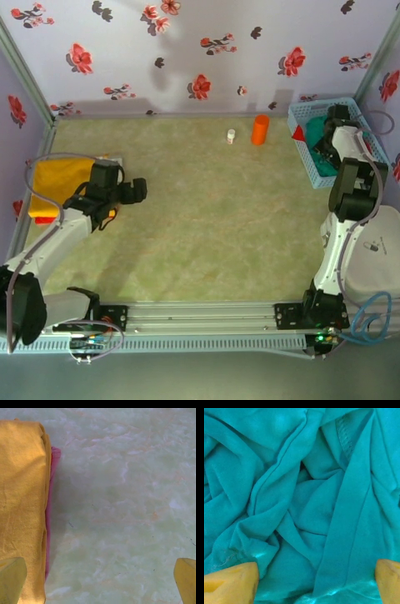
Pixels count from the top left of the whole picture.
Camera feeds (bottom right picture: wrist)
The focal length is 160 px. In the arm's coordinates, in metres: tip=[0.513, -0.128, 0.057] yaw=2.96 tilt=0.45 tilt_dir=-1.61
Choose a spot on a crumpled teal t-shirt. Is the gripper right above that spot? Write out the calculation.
Crumpled teal t-shirt: at (316, 498)
Spot straight below the gripper: (316, 568)
Error right in the picture: about 0.001 m
Error up in the picture: about 0.042 m
Picture right, in the arm's axes = (cos(yaw), sin(yaw)) = (cos(2.96), sin(2.96)) = (-0.984, 0.181)
Picture up, in the arm's axes = (-sin(yaw), cos(yaw)) = (-0.181, -0.984)
Move = error right * picture right + error up * picture up = 0.001 * (-0.984, 0.181) + 0.042 * (-0.181, -0.984) = (-0.009, -0.041) m
Goal = tip + move = (0.513, -0.128) + (-0.009, -0.041) = (0.504, -0.169) m
Distance to move = sqrt((-0.009)^2 + (-0.041)^2) = 0.042 m
Lined up (within 0.02 m)? 0.042 >= 0.02, so no
